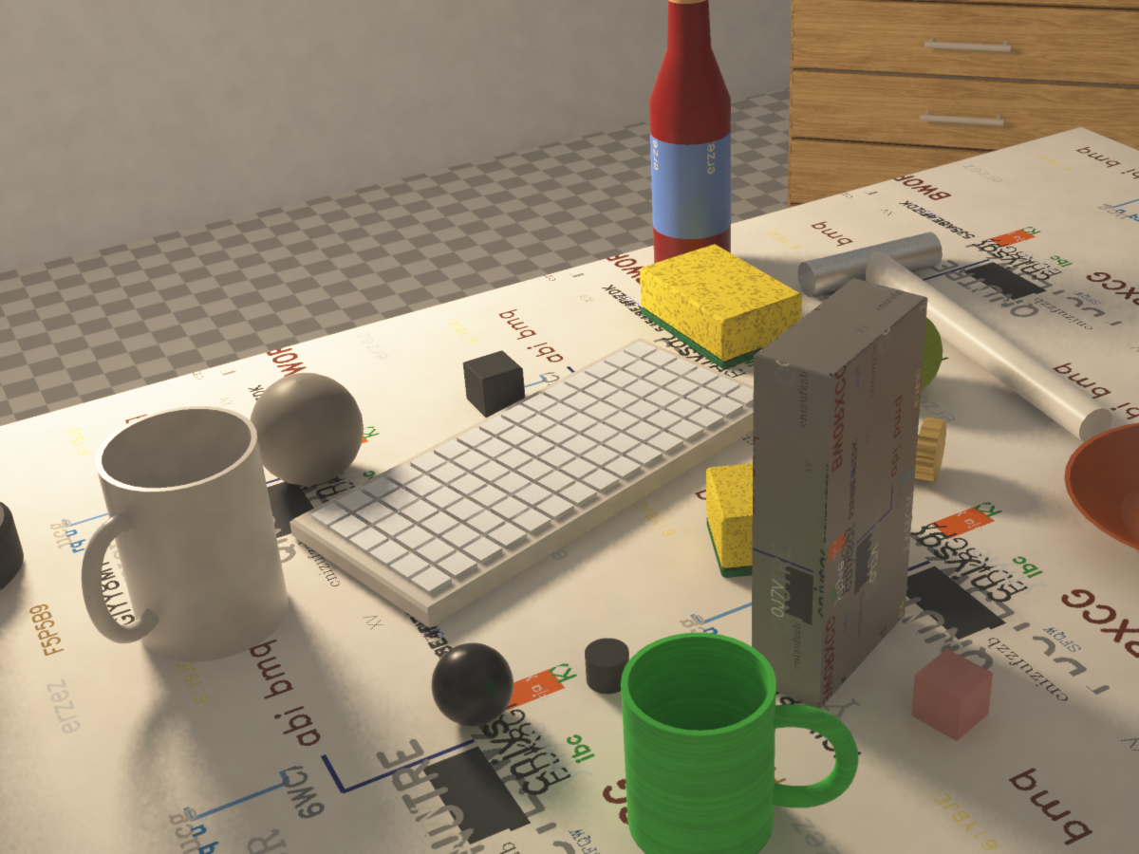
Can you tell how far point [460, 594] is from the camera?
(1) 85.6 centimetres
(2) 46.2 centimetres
(1)

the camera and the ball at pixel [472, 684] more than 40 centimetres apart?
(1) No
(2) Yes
(2)

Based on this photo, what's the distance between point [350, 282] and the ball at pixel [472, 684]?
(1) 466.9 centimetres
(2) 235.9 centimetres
(2)

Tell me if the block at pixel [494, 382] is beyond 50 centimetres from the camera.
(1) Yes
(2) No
(1)

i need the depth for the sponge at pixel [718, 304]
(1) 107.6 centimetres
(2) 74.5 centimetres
(1)

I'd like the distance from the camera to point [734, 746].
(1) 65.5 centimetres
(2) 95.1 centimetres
(1)

